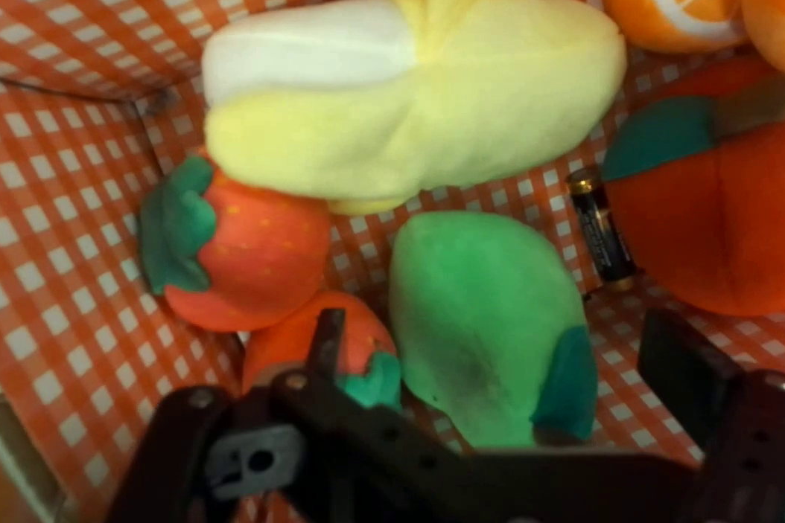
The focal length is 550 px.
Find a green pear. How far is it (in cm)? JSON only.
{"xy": [480, 308], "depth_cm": 14.6}
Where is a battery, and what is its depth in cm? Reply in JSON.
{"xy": [599, 229], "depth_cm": 19.8}
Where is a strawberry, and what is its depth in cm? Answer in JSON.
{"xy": [257, 256], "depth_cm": 13.5}
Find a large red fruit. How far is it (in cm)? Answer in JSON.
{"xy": [726, 211], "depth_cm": 14.3}
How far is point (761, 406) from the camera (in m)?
0.102
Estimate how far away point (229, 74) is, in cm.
13.3
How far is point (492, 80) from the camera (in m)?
0.137
